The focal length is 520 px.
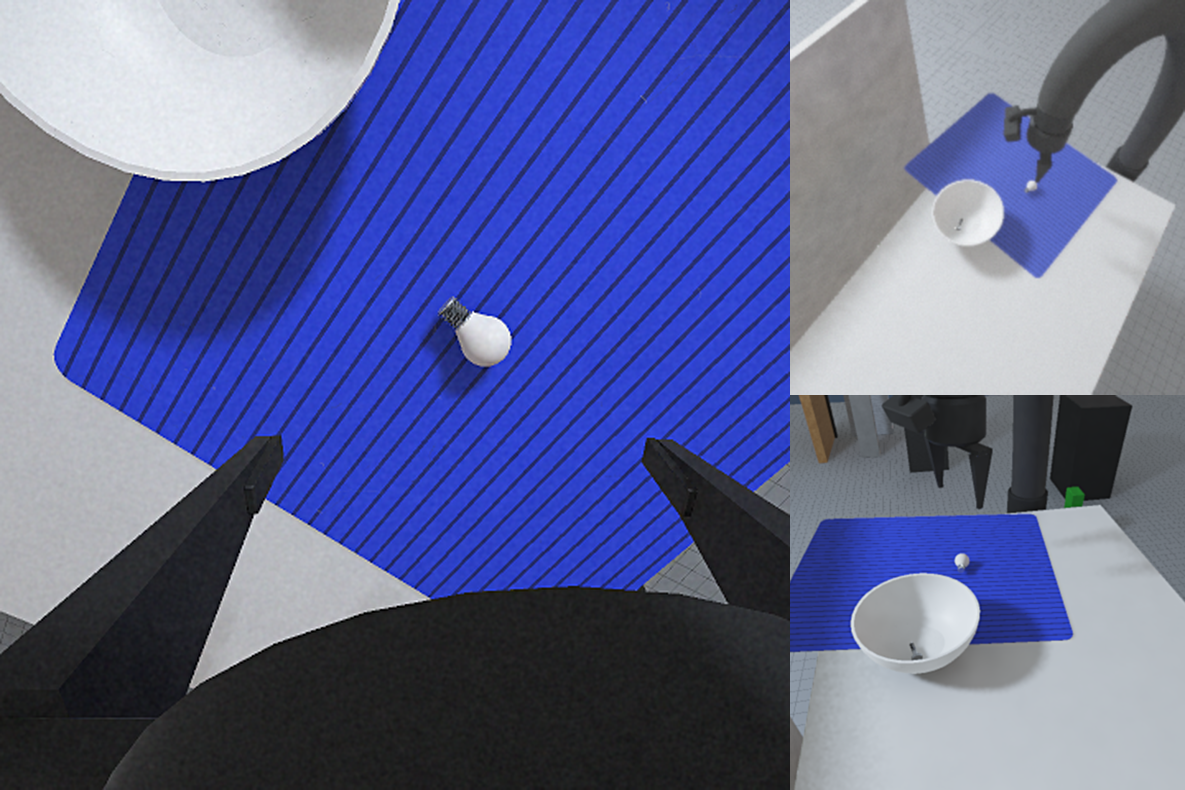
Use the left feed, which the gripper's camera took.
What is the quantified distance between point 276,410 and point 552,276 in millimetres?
161

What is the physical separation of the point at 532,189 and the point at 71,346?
25.1 cm

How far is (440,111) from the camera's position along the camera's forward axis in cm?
22.6

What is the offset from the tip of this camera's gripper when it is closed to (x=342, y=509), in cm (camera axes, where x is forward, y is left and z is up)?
(18.1, 4.8, -5.5)

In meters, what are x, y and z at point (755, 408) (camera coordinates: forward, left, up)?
(0.260, -0.190, -0.007)

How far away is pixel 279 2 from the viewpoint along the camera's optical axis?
0.704 ft

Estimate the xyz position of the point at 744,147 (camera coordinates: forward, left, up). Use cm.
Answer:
(21.6, -15.3, 10.8)

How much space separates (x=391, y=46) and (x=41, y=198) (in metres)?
0.181

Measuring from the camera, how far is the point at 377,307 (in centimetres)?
26.2

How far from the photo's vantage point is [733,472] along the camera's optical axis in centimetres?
27.5

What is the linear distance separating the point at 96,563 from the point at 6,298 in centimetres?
17.3

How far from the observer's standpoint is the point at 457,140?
0.752 feet

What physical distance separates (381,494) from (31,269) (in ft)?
0.710

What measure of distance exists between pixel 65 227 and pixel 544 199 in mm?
233

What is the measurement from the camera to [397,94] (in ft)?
0.739

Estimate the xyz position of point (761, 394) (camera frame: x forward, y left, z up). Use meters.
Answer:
(0.257, -0.190, 0.000)

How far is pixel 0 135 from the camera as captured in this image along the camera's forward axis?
253 millimetres

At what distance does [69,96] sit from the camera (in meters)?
0.202

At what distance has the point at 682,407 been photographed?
0.264 m
